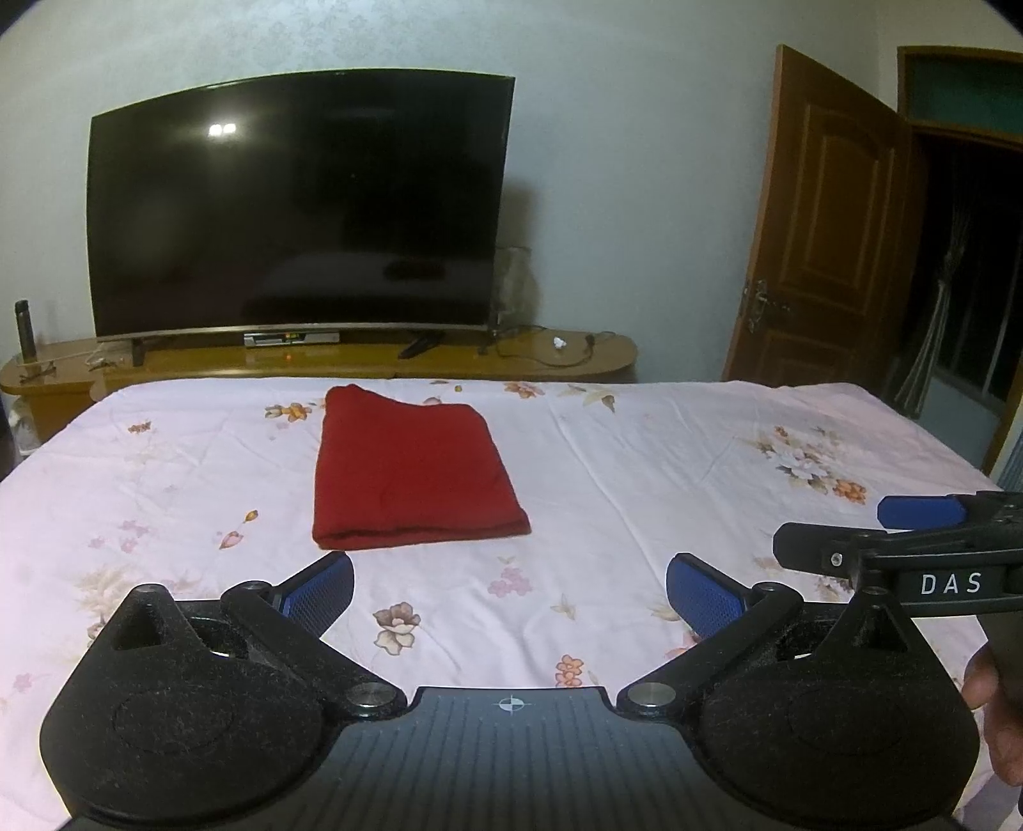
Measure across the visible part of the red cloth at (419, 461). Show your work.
Physical size ≈ 21.4 cm
Opposite edges: (315, 470), (498, 455)
Size in pixels = √((498 - 315)² + (470 - 455)²) = 184 px
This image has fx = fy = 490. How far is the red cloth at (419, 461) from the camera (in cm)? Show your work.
Distance from the camera = focal length × physical size / size in pixels = 490 × 21.4 / 184 = 57.0 cm
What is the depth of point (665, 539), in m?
0.527
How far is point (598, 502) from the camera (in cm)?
58.0
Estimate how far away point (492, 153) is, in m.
1.019
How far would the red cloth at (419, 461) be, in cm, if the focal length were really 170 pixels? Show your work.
Distance from the camera = focal length × physical size / size in pixels = 170 × 21.4 / 184 = 19.8 cm
